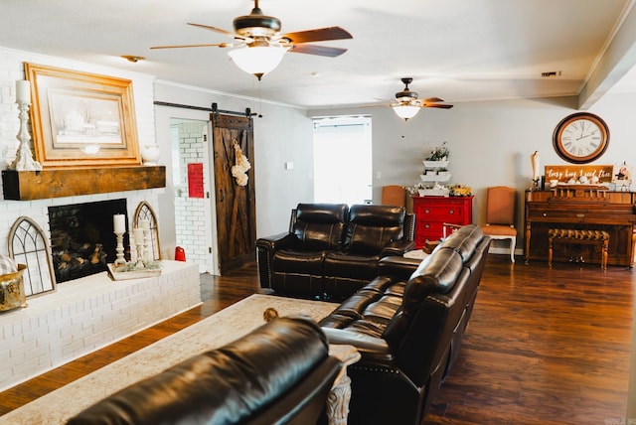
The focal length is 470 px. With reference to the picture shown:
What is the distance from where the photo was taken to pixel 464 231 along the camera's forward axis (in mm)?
3338

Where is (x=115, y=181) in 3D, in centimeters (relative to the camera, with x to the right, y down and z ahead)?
(-191, -30, 446)

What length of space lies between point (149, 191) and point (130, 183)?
0.46 metres

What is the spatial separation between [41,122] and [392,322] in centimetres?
342

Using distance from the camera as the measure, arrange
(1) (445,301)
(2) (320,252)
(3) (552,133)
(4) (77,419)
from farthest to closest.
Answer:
(3) (552,133) > (2) (320,252) > (1) (445,301) > (4) (77,419)

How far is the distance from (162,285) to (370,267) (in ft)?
6.70

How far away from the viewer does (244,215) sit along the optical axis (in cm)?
673

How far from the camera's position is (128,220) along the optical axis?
4.91 meters

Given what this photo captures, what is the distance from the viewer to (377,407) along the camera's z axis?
2197 millimetres

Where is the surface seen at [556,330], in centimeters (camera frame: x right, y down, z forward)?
(206, 102, 407)

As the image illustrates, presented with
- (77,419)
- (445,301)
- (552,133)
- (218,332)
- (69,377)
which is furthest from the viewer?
(552,133)

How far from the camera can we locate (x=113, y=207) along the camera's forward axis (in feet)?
15.8

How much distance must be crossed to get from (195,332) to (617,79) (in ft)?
13.9

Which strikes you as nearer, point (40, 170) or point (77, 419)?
point (77, 419)

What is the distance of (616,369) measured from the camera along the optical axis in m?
3.30

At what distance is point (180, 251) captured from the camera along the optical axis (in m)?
5.45

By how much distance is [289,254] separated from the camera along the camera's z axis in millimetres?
5105

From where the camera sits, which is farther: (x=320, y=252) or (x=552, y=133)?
(x=552, y=133)

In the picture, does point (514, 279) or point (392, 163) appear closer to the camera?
point (514, 279)

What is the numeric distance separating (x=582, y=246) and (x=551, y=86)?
7.49 ft

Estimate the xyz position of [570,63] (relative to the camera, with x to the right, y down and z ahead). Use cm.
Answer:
(240, -142, 448)

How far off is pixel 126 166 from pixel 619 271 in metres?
6.11

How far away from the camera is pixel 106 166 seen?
4.56 m
